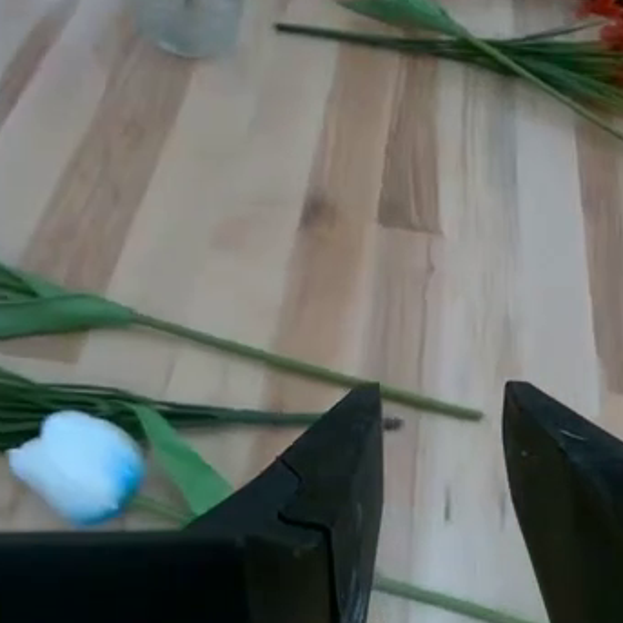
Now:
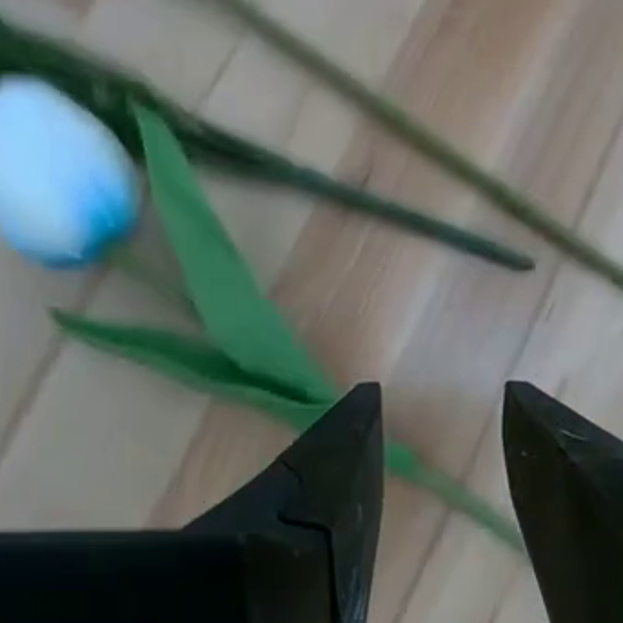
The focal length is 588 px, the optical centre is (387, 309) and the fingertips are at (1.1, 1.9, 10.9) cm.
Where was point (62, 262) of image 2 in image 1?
[100, 517]
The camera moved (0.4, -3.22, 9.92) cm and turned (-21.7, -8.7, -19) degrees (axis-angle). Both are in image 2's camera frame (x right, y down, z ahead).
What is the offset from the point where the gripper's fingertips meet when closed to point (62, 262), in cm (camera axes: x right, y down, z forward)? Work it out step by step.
Same point in image 1: (100, 517)
Lens distortion: small
Without the rotation = (100, 517) rotated by (21.7, 8.7, 19) degrees = (198, 204)
Shift in x = 198 - 62 = 136 px
Pixels from centre = 198 - 387 = -189 px
Depth = (focal length · move right - pixels from centre · move ahead) / shift = (588 · 0.4 - (-189) · 9.92) / 136 = (235.2 - (-1874.88)) / 136 = 2110.08 / 136 = 15.5 cm
Right of the camera = (x - centre x) · depth / focal length = (62 - 387) · 15.5 / 588 = -8.6 cm
Down from the camera = (y - centre y) · depth / focal length = (262 - 309) · 15.5 / 588 = -1.2 cm
From the fingertips = (right, down, depth) - fingertips = (-8.6, -1.2, 15.5) - (1.1, 1.9, 10.9) = (-9.7, -3.1, 4.6) cm
Between the fingers? no
